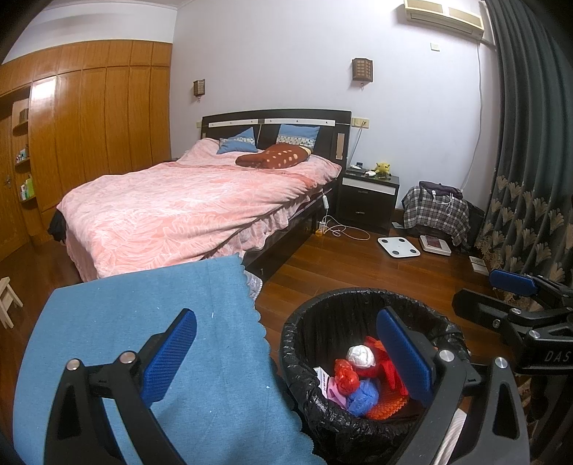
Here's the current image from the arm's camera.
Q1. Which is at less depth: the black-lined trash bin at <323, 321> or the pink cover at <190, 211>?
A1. The black-lined trash bin

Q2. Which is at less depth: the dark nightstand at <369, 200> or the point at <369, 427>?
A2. The point at <369, 427>

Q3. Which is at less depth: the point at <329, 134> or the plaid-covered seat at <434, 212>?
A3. The plaid-covered seat at <434, 212>

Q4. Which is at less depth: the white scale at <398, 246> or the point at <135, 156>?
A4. The white scale at <398, 246>

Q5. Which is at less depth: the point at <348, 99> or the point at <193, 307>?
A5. The point at <193, 307>

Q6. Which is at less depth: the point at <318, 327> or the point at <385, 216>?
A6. The point at <318, 327>

